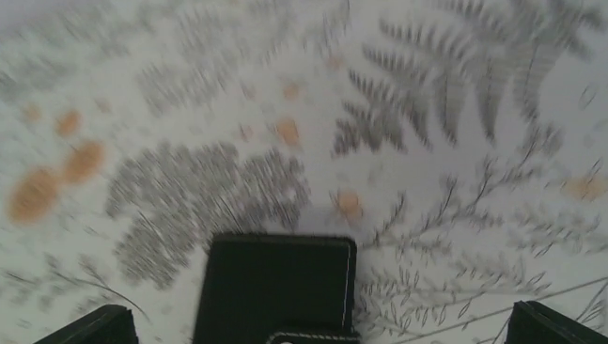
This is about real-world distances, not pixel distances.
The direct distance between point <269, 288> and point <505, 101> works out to 0.150 meters.
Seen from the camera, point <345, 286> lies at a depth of 0.173 meters.
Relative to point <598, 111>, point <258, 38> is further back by 0.078 meters.
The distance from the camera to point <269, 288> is 0.182 meters.
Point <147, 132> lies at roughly 0.262 meters from the camera.
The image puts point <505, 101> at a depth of 0.203 meters.
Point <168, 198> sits 0.239 meters from the camera.
